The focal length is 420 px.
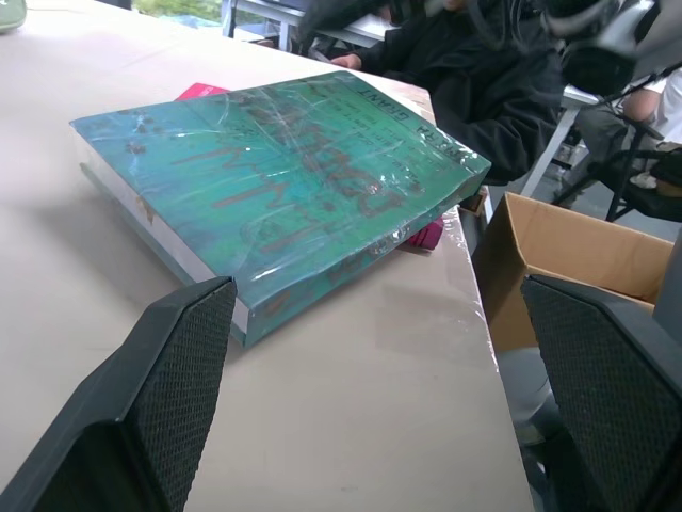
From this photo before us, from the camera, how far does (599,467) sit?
0.233 feet

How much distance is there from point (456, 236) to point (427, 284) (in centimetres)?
7.8

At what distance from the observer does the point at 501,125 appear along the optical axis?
2.609ft

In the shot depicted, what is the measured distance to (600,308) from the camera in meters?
0.072

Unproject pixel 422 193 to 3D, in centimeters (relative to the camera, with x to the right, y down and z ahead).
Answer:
(5.4, -4.4, 28.1)

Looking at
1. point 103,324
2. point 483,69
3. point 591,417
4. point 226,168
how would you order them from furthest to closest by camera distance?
1. point 483,69
2. point 226,168
3. point 103,324
4. point 591,417

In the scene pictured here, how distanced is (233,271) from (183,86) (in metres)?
0.326

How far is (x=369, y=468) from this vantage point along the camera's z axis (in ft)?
0.525

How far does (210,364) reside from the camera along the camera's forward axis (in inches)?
3.32

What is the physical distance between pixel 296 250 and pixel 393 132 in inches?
6.43

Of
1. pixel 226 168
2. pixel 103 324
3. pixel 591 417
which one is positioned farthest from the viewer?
pixel 226 168

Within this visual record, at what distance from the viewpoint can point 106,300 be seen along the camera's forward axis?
0.627ft

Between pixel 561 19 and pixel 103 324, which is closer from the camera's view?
pixel 103 324

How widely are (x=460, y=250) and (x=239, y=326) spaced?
0.625 ft

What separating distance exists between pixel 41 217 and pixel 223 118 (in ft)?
0.402

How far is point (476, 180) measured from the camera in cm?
33.0

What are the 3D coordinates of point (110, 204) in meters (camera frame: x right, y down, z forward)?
(-0.136, -0.032, 0.246)

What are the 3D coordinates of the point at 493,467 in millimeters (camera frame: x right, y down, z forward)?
(65, 89, 179)

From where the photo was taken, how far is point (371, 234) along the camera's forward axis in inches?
9.36

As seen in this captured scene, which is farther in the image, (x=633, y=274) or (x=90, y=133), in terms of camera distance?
(x=633, y=274)

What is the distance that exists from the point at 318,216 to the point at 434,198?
8.8cm

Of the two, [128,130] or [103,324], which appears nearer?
[103,324]

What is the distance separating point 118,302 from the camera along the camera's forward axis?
0.191 m
